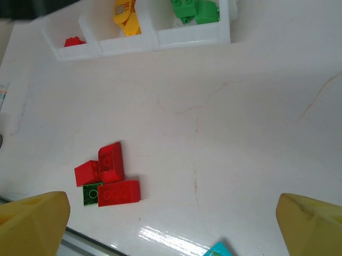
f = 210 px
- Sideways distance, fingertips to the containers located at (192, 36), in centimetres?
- Just about 2.8 cm right.
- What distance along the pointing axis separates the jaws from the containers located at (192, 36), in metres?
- Approx. 0.248 m.
